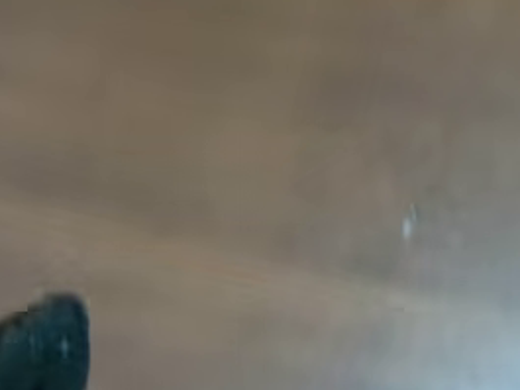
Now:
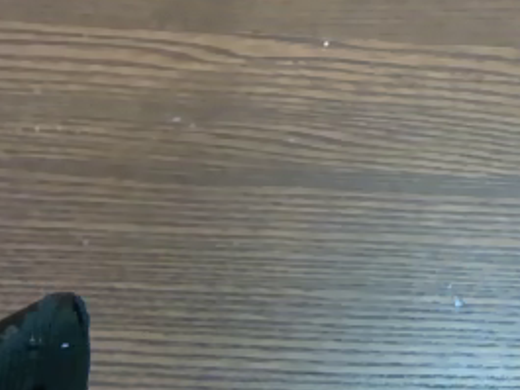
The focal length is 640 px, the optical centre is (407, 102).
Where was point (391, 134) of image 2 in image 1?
[471, 375]
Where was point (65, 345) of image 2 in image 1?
on the gripper
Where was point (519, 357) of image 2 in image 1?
out of view
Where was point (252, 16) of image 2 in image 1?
[400, 268]
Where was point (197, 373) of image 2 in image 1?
out of view
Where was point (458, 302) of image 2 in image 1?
out of view
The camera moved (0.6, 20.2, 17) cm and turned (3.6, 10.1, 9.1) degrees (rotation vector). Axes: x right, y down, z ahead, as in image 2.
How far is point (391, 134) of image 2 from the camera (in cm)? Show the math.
Same point in image 1: (471, 375)
Lens distortion: small
Corrected for the turn = (471, 375) rotated by (-3.6, -10.1, -9.1) degrees = (405, 416)
Shift in y = 416 − 134 = 282 px
Pixels from centre = 416 − 102 = 314 px
Depth = (focal length × move down − pixels from centre × move ahead) / shift = (640 × 20.2 − 314 × 17) / 282 = (12928 − 5338) / 282 = 7590 / 282 = 26.9 cm
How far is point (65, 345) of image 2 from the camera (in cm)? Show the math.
Same point in image 1: it moves with the camera, so can't triangulate
Depth by eye ≈ 8.9 cm
